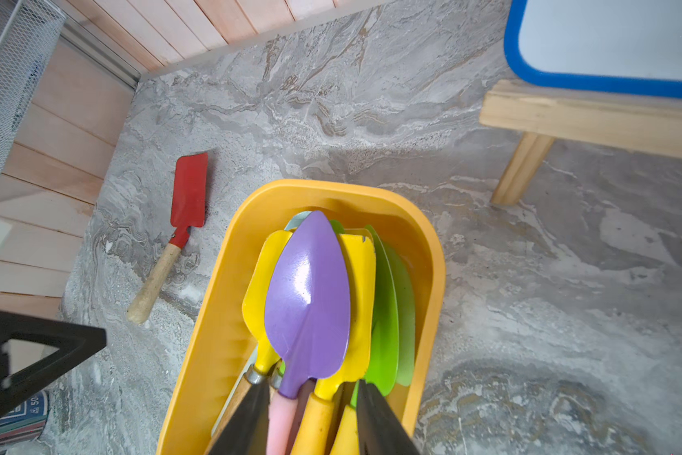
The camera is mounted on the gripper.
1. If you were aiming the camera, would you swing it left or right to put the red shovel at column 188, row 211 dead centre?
Left
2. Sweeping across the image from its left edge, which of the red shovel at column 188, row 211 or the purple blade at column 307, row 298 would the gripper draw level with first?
The red shovel
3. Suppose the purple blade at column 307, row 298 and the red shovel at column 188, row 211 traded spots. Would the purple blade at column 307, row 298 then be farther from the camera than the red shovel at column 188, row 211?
Yes
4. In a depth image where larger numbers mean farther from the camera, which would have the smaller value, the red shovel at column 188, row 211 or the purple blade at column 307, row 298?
The purple blade
